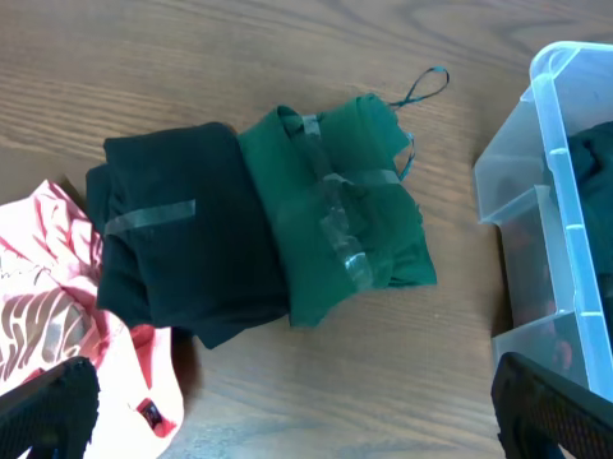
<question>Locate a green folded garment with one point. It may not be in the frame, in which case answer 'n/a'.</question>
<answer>column 341, row 209</answer>
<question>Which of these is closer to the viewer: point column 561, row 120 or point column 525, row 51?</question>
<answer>Point column 561, row 120</answer>
